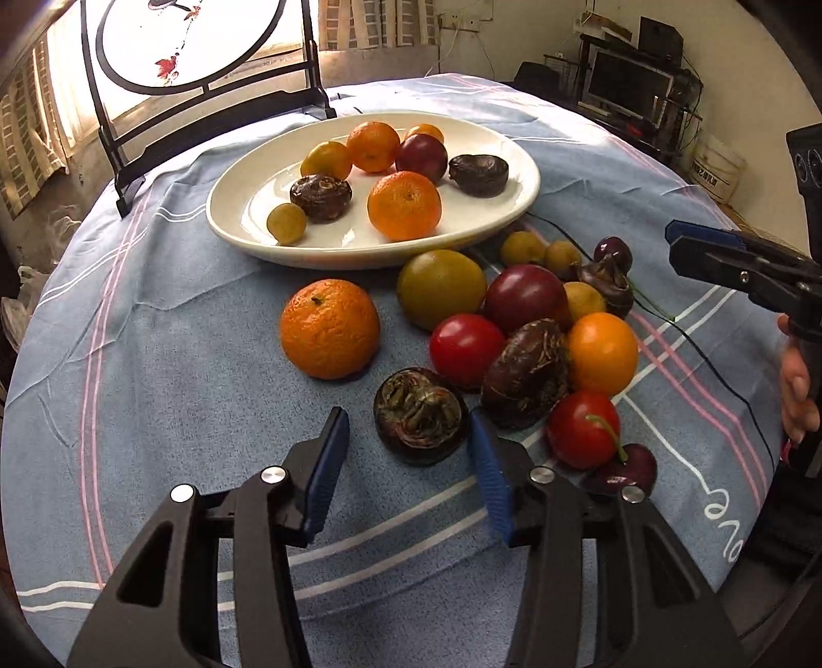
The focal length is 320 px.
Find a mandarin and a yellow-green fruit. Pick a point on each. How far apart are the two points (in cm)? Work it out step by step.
Mandarin: at (329, 323), depth ≈ 12.0 cm
Yellow-green fruit: at (441, 283), depth ≈ 13.3 cm
Gap across the image ≈ 4.8 cm
Depth gap = 13.3 − 12.0 = 1.3 cm
Distance = √(gap across the image² + depth gap²) = √(4.8² + 1.3²) = 5.0 cm
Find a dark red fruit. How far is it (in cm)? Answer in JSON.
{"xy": [421, 154], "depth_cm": 20.6}
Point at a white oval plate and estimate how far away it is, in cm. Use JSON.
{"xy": [255, 184], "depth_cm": 23.1}
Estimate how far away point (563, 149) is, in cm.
31.6
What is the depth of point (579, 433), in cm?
9.7
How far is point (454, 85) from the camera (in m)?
0.54
